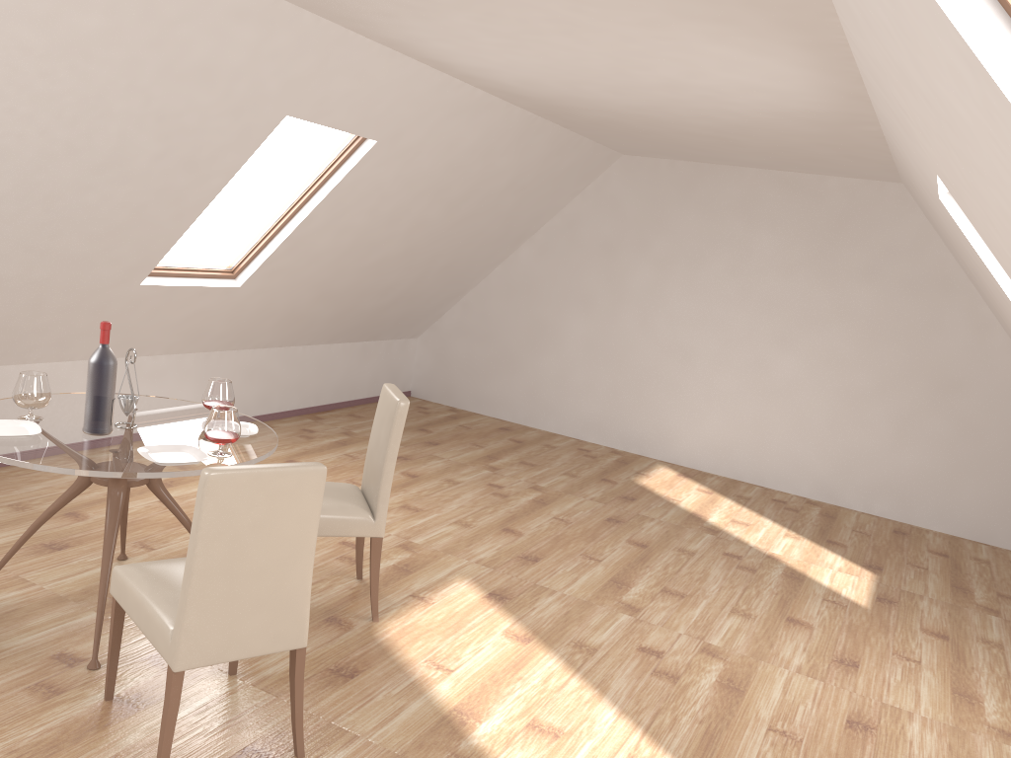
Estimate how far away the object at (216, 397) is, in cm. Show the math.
Opposite edges: (211, 378), (211, 417)
Real size ~ 16.9 cm
Size in the image = 417 - 378 = 39 px
Focal length ~ 880 px
Depth = focal length * real size / size in the image = 880 * 16.9 / 39 = 381.3 cm
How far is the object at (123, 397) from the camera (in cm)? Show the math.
Opposite edges: (133, 348), (124, 429)
Real size ~ 32.5 cm
Size in the image = sqrt((133 - 124)**2 + (429 - 348)**2) = 81 px
Depth = focal length * real size / size in the image = 880 * 32.5 / 81 = 353.1 cm
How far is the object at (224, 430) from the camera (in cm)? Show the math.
Opposite edges: (219, 405), (219, 462)
Real size ~ 21.6 cm
Size in the image = 462 - 405 = 57 px
Depth = focal length * real size / size in the image = 880 * 21.6 / 57 = 333.5 cm
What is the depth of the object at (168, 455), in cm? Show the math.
Opposite edges: (139, 454), (206, 454)
Real size ~ 24.5 cm
Size in the image = 206 - 139 = 67 px
Depth = focal length * real size / size in the image = 880 * 24.5 / 67 = 321.8 cm
